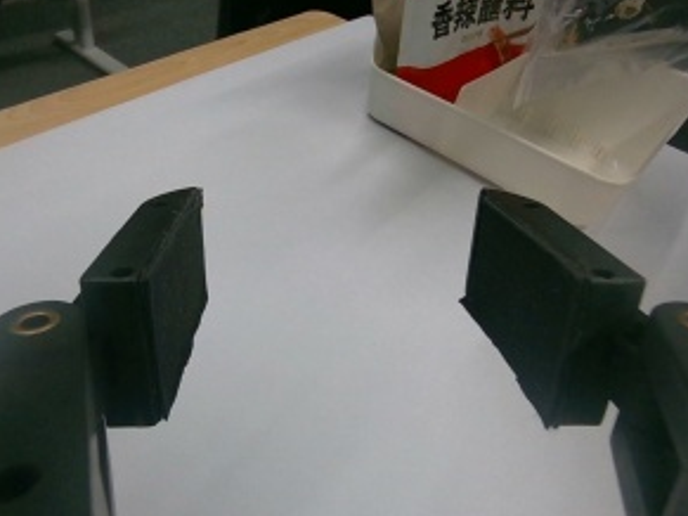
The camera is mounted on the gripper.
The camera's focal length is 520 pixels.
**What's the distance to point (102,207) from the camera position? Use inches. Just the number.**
12.7

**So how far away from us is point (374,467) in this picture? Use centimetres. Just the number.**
24.2

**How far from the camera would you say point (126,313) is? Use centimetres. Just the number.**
7.3

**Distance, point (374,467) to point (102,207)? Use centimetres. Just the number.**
23.0

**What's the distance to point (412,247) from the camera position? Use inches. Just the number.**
14.0

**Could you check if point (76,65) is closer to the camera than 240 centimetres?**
yes

